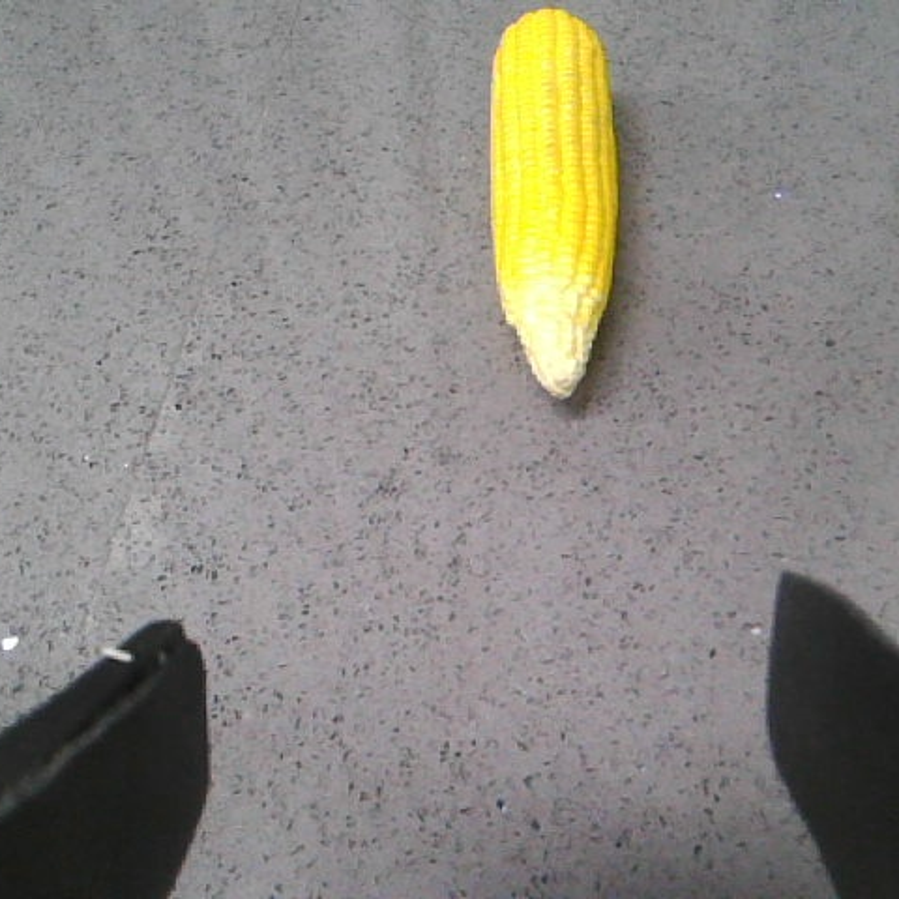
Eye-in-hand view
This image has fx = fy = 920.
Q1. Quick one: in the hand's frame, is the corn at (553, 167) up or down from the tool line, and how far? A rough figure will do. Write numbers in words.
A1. Up by four centimetres

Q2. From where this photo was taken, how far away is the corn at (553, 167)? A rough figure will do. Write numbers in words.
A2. Thirty-three centimetres

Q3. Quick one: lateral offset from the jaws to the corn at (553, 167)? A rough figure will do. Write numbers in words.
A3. Right by two centimetres

